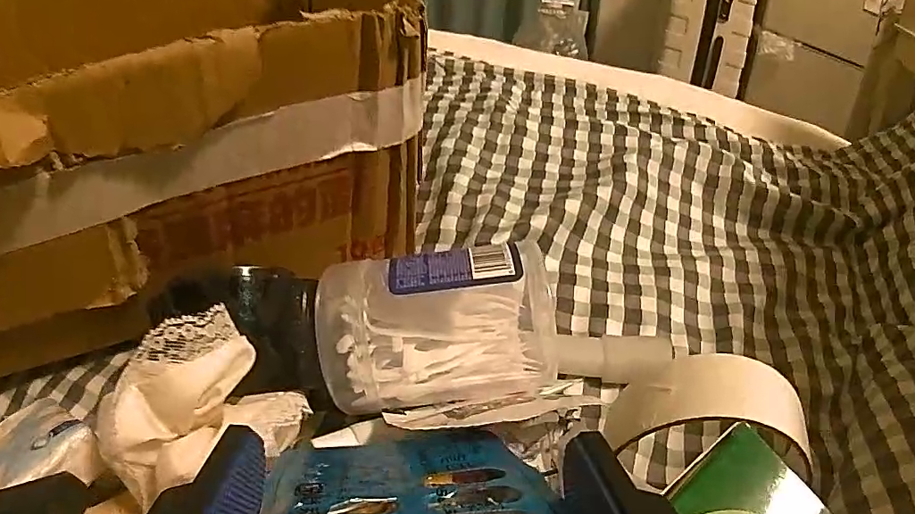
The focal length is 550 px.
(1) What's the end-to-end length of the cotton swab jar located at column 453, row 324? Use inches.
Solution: It comes to about 3.5 inches.
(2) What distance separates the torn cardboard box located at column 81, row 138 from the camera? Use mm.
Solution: The depth is 162 millimetres.
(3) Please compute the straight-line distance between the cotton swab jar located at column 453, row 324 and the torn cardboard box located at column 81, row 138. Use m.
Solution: roughly 0.149 metres
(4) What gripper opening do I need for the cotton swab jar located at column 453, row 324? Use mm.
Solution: Probably around 55 millimetres.
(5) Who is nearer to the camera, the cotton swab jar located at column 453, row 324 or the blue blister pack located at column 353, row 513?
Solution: Closer: the blue blister pack
